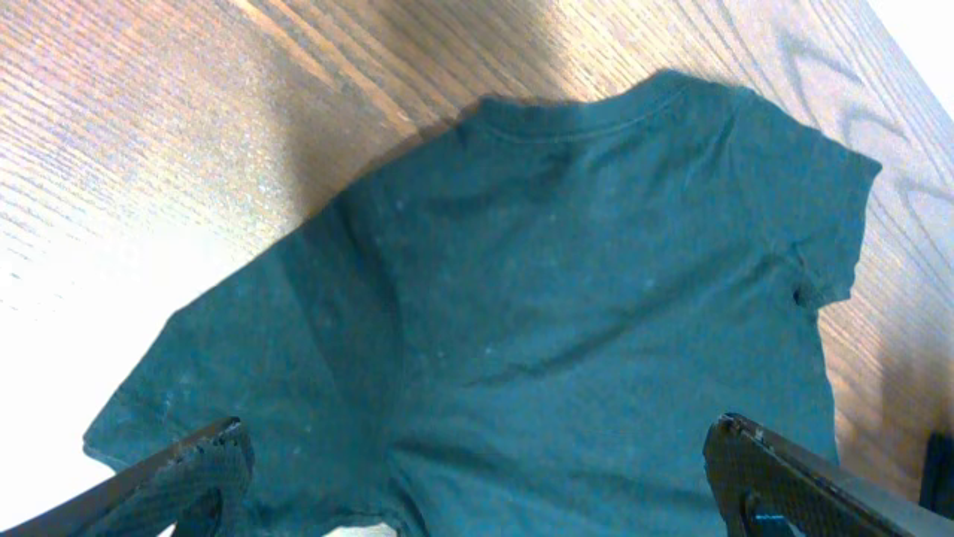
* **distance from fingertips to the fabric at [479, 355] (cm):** 19.8
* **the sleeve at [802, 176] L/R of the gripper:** right
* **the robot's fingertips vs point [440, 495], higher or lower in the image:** higher
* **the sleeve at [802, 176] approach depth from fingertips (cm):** 33.0
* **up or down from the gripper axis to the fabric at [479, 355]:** down
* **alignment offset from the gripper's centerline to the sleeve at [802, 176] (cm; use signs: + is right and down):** [27.3, 3.7]
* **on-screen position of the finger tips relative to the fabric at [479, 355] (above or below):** below
